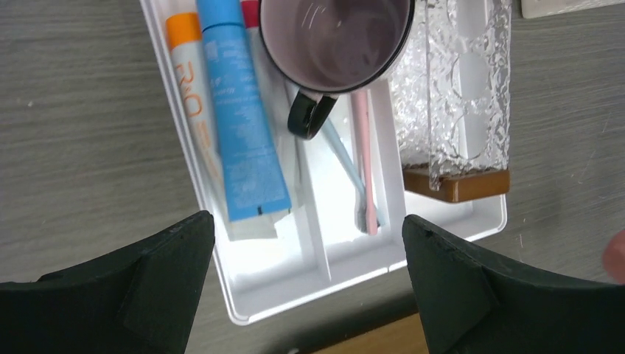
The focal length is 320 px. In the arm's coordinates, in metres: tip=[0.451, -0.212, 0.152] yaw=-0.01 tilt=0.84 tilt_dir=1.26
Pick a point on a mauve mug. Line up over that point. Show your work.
Mauve mug: pixel (332, 40)
Spot straight below the gripper: (272, 195)
Gap right in the picture: about 0.057 m
Gap up in the picture: about 0.123 m
Picture right, in the arm's axes = (cos(yaw), sin(yaw)) = (cos(-0.01), sin(-0.01)) = (1.000, -0.010)
Picture up, in the arm's axes = (-sin(yaw), cos(yaw)) = (0.010, 1.000)
Move = gap right * picture right + gap up * picture up = 0.057 * (1.000, -0.010) + 0.123 * (0.010, 1.000) = (0.058, 0.122) m
New position = tip + move = (0.451, -0.212) + (0.058, 0.122) = (0.509, -0.090) m
Distance to move = sqrt(0.058^2 + 0.122^2) = 0.135 m
Lined up to begin with (within 0.02 m)? 0.135 >= 0.02, so no
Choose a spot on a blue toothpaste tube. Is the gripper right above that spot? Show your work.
Blue toothpaste tube: pixel (254, 186)
Spot straight below the gripper: (272, 195)
Gap right in the picture: about -0.013 m
Gap up in the picture: about 0.007 m
Picture right, in the arm's axes = (cos(yaw), sin(yaw)) = (cos(-0.01), sin(-0.01)) = (1.000, -0.010)
Picture up, in the arm's axes = (-sin(yaw), cos(yaw)) = (0.010, 1.000)
Move = gap right * picture right + gap up * picture up = -0.013 * (1.000, -0.010) + 0.007 * (0.010, 1.000) = (-0.013, 0.007) m
New position = tip + move = (0.451, -0.212) + (-0.013, 0.007) = (0.438, -0.205) m
Distance to move = sqrt((-0.013)^2 + 0.007^2) = 0.015 m
Lined up (within 0.02 m)? 0.015 < 0.02, so yes
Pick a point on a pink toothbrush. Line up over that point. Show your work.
Pink toothbrush: pixel (359, 105)
Spot straight below the gripper: (272, 195)
Gap right in the picture: about 0.082 m
Gap up in the picture: about 0.071 m
Picture right, in the arm's axes = (cos(yaw), sin(yaw)) = (cos(-0.01), sin(-0.01)) = (1.000, -0.010)
Picture up, in the arm's axes = (-sin(yaw), cos(yaw)) = (0.010, 1.000)
Move = gap right * picture right + gap up * picture up = 0.082 * (1.000, -0.010) + 0.071 * (0.010, 1.000) = (0.083, 0.070) m
New position = tip + move = (0.451, -0.212) + (0.083, 0.070) = (0.534, -0.142) m
Distance to move = sqrt(0.083^2 + 0.070^2) = 0.109 m
Lined up to begin with (within 0.02 m)? 0.109 >= 0.02, so no
